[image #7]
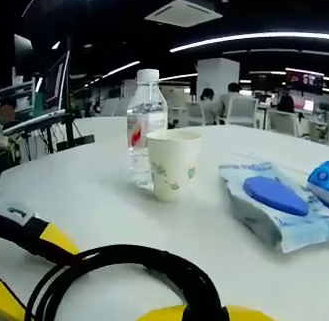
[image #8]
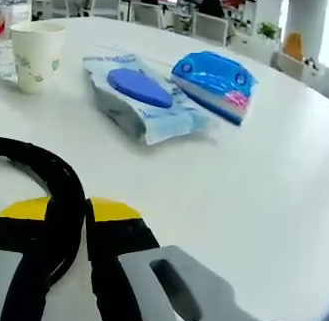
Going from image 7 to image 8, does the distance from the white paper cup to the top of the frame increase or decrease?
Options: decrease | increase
decrease
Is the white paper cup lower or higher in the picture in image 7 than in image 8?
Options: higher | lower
lower
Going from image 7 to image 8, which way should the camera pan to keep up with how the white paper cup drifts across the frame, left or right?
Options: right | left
left
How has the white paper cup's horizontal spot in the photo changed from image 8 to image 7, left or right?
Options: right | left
right
